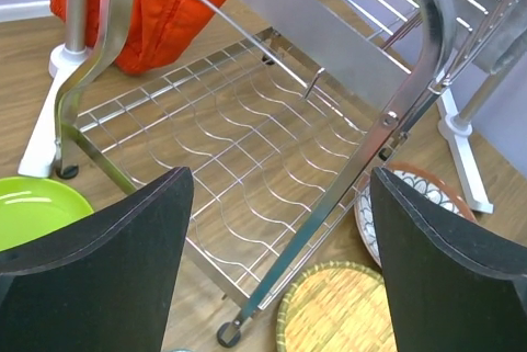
### How far forward is the woven plate at (334,333), measured from the fingertips along where the gripper points?
A) 4.4 centimetres B) 2.9 centimetres
A)

### How much approach distance remains between the fingertips and the lime green plate at (6,213)?
A) 6.8 centimetres B) 45.1 centimetres C) 24.0 centimetres D) 12.7 centimetres
D)

### Give the horizontal offset in the image from the fingertips to the woven plate at (334,333).
A) right 4.8 centimetres B) left 4.8 centimetres
A)

